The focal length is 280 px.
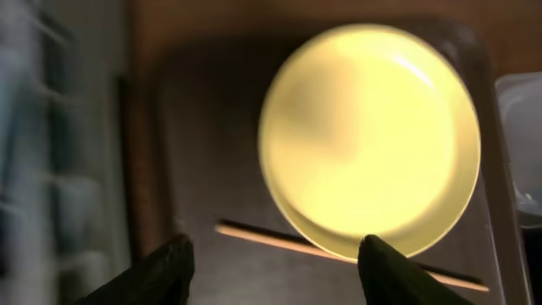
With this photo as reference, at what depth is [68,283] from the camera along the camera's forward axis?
132 mm

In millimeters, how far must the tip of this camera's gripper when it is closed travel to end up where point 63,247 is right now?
106

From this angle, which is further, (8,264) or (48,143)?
(48,143)

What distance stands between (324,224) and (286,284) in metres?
0.06

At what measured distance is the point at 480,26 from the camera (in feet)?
0.86

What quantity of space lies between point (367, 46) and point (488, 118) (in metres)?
0.13

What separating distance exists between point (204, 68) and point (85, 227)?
5.49 inches

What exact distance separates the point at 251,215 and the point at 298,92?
0.355ft

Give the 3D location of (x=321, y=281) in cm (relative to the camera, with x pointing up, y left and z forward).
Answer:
(-10.6, -3.9, 22.5)

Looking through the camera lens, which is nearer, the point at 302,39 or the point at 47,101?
the point at 47,101

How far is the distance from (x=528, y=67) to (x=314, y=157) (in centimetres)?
23.4

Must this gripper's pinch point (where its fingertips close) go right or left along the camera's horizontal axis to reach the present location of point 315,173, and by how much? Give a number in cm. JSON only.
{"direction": "right", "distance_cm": 3.6}

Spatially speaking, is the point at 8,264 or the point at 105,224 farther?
the point at 105,224

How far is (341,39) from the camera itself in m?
0.23

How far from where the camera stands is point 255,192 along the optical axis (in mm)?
222

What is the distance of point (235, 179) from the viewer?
0.22 m

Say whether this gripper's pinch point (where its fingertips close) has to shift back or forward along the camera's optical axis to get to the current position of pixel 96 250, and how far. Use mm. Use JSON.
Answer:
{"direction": "forward", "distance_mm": 54}

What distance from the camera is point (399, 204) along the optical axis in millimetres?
237

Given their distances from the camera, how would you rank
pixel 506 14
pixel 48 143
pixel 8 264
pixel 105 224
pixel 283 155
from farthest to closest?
pixel 506 14 > pixel 283 155 > pixel 105 224 > pixel 48 143 > pixel 8 264

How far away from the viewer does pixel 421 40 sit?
0.25 m

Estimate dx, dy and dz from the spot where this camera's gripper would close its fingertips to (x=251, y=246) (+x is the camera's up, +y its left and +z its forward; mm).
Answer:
(-41, 17, 123)

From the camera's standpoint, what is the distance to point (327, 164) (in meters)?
0.23

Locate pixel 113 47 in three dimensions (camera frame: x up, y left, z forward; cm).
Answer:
(7.5, 11.4, 19.4)

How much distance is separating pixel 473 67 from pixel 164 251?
30.1 cm

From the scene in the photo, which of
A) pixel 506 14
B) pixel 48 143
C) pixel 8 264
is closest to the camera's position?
pixel 8 264

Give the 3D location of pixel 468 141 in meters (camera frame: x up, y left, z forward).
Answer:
(0.010, -0.167, 0.233)

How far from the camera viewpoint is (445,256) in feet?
0.80
